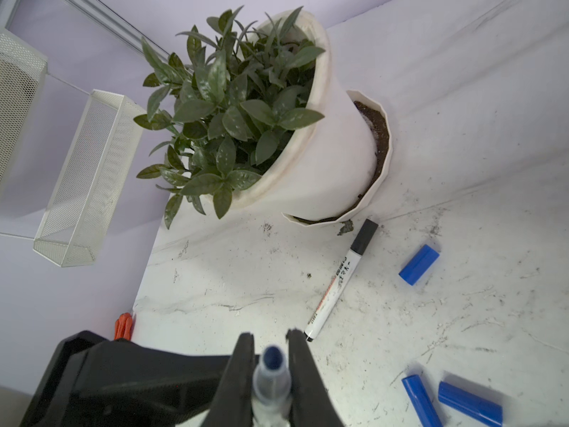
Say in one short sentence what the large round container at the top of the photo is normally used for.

It is used for growing a plant in soil.

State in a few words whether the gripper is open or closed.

Closed around an object

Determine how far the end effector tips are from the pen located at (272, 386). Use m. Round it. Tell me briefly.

The pen located at (272, 386) is located 0.03 m from the end effector's fingertips.

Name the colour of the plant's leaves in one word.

Green

